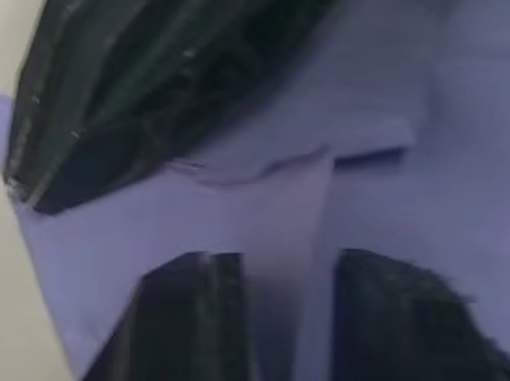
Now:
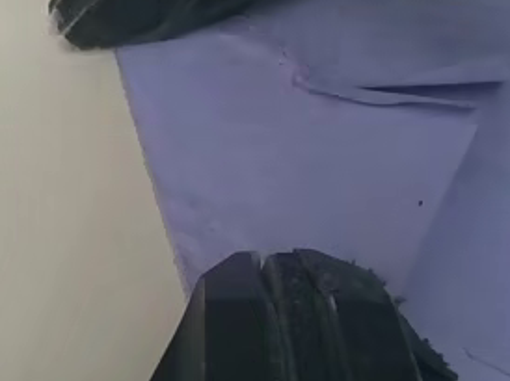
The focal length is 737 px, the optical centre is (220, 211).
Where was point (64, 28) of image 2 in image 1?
moved
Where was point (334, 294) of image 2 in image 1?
on the gripper
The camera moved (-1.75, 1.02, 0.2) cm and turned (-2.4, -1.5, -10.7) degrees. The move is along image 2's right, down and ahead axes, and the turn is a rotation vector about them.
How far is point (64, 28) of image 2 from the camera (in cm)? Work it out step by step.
In image 1: it moved, so can't triangulate
Depth by eye ≈ 11.5 cm
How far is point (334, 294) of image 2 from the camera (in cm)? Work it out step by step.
In image 1: it moves with the camera, so can't triangulate
Depth by eye ≈ 7.2 cm
